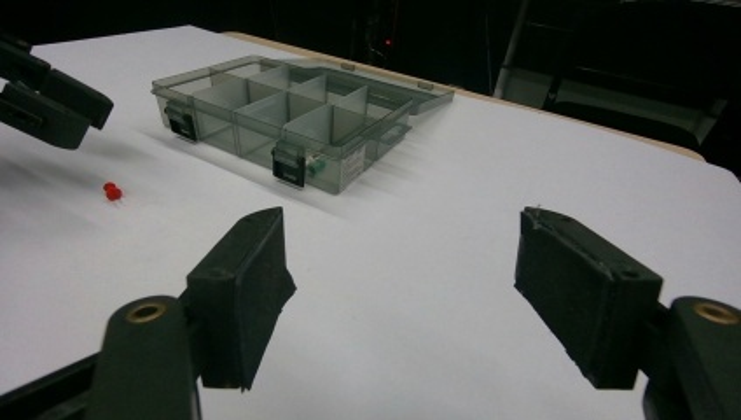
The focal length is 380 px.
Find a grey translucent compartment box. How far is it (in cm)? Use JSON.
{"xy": [306, 116], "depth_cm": 30.2}
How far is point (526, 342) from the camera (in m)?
0.20
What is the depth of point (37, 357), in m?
0.17
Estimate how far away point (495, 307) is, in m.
0.21
